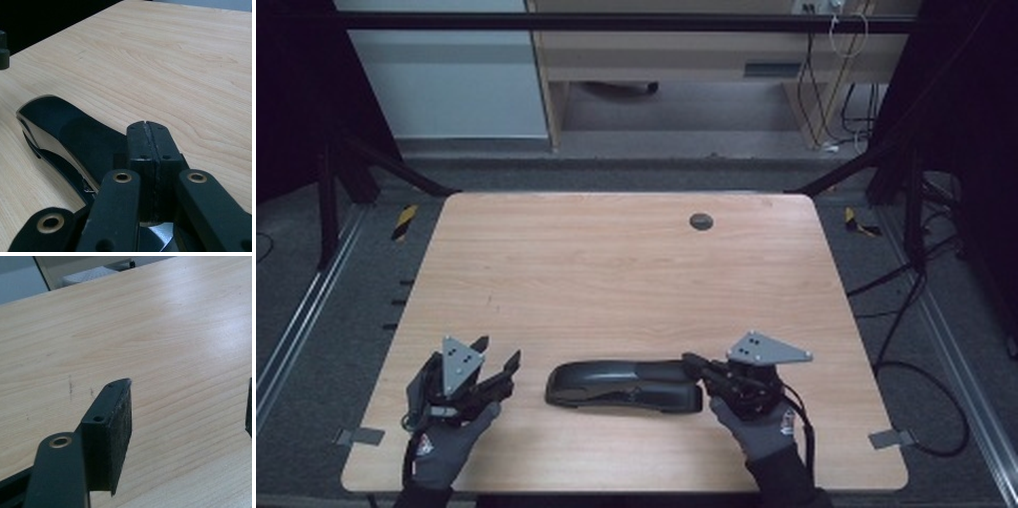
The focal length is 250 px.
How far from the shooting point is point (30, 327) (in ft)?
1.285

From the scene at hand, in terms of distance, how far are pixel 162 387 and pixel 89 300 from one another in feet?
0.803

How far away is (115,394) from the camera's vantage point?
90mm

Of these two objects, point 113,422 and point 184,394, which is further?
point 184,394

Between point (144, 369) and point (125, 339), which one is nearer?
point (144, 369)

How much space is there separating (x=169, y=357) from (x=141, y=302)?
0.480 ft

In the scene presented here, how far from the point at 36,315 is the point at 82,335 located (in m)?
0.118

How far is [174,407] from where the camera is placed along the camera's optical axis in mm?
219

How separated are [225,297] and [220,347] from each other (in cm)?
11.8

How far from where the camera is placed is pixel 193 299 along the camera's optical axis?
35.0 centimetres

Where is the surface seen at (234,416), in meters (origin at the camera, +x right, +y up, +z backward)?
(0.091, -0.029, -0.196)

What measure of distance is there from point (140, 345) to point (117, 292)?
0.163 meters

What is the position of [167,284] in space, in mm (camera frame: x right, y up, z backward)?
(69, 162, -404)

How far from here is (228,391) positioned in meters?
0.216

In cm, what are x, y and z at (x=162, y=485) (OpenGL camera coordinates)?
(2.6, -7.3, -17.2)

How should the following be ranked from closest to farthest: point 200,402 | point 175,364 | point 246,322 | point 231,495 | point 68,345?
point 231,495 → point 200,402 → point 175,364 → point 246,322 → point 68,345

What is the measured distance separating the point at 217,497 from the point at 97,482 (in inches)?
4.46

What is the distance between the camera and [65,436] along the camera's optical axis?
0.074m

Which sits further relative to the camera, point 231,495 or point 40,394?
point 40,394

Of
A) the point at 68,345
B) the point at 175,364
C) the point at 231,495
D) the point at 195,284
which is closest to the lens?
the point at 231,495

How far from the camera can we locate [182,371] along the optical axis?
0.818 ft

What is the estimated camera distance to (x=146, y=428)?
0.687 feet

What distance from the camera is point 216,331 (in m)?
0.284
